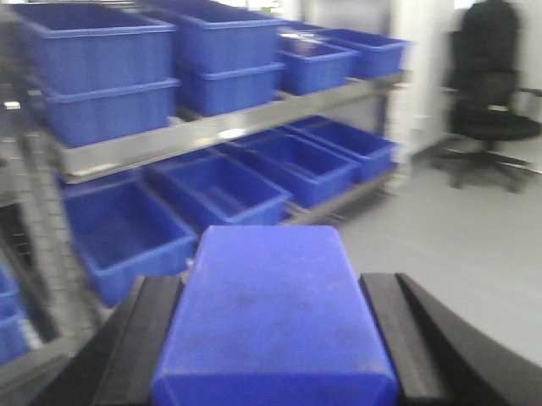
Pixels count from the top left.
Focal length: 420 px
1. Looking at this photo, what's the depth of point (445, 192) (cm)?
290.5 centimetres
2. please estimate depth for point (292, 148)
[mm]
2434 millimetres
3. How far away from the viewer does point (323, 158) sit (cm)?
224.5 centimetres
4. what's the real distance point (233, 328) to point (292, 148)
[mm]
2368 millimetres
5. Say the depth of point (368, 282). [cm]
10.4 centimetres
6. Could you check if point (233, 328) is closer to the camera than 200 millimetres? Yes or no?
yes
